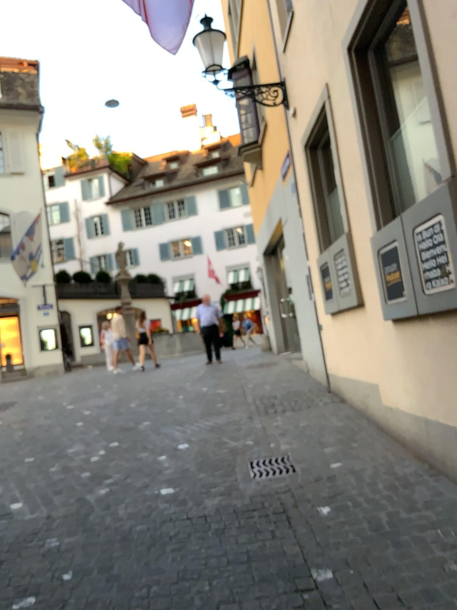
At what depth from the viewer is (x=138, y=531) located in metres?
3.26

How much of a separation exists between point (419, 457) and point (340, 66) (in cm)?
330

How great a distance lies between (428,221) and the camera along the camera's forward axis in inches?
125

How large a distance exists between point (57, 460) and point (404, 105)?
4370mm

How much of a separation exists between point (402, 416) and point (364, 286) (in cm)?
122

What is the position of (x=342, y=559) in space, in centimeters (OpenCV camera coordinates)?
(61, 139, 273)

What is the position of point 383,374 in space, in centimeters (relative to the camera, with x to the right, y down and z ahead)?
(139, 67, 459)

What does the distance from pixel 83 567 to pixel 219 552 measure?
76 centimetres

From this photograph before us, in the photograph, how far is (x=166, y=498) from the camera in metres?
3.79

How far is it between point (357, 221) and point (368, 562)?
2.91 m

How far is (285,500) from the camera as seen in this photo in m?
3.58

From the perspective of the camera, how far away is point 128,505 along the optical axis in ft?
12.1

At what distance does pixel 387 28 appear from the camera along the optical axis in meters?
4.01

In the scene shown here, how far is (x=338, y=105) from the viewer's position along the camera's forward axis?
470cm

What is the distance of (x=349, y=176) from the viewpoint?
4656 mm

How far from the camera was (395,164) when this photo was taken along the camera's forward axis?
4.13 m

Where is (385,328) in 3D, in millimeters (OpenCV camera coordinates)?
(1340, 258, 4363)

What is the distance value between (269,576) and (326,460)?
5.74 ft
